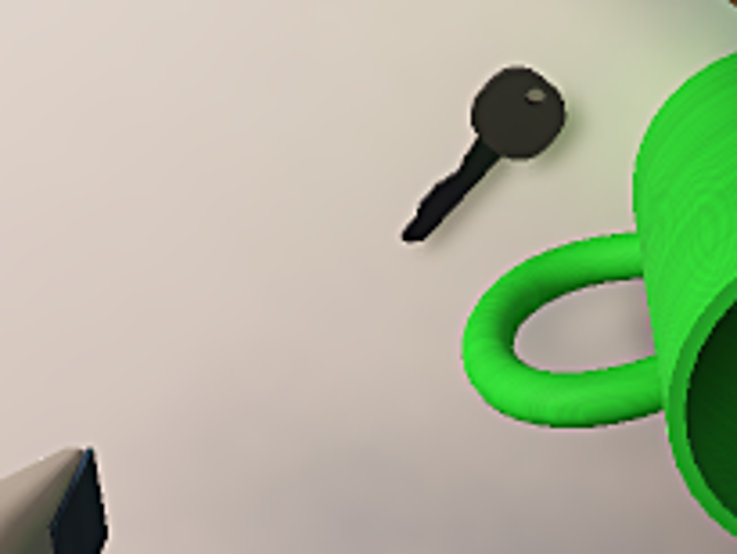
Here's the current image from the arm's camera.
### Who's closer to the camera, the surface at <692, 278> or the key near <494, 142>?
Should be the surface at <692, 278>.

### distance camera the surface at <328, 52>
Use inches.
Approximately 12.0 inches.

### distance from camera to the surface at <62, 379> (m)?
It's about 0.349 meters away.

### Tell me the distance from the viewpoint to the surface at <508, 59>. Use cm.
The camera is 30.1 centimeters from the surface at <508, 59>.

